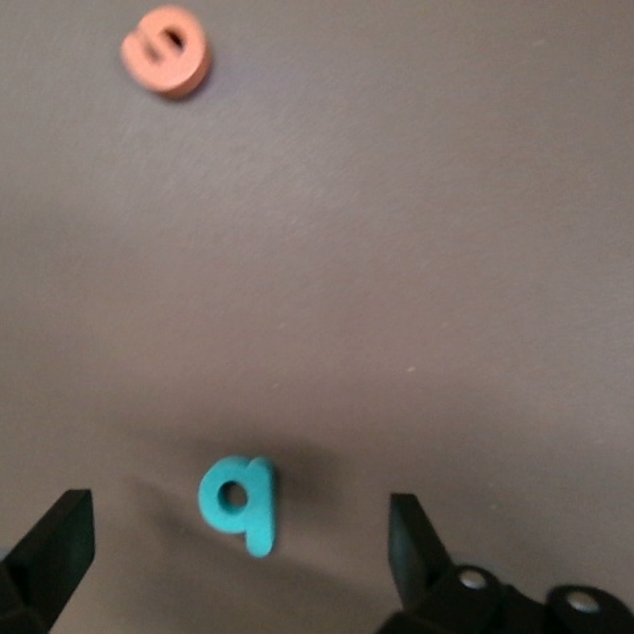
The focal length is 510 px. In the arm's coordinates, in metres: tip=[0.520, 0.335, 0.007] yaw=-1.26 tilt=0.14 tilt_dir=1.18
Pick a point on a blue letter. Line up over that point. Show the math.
Blue letter: pixel (254, 518)
Spot straight below the gripper: (248, 498)
Error right in the picture ≈ 0.002 m
Error up in the picture ≈ -0.007 m
Picture right, in the arm's axes = (cos(yaw), sin(yaw)) = (cos(-1.26), sin(-1.26)) = (0.306, -0.952)
Picture up, in the arm's axes = (-sin(yaw), cos(yaw)) = (0.952, 0.306)
Move = error right × picture right + error up × picture up = 0.002 × (0.306, -0.952) + (-0.007) × (0.952, 0.306) = (-0.006, -0.004) m
Goal = tip + move = (0.520, 0.335) + (-0.006, -0.004) = (0.514, 0.331) m
Length of the move = √((-0.006)² + (-0.004)²) = 0.007 m
Already lined up (within 0.02 m)? 0.007 < 0.02, so yes
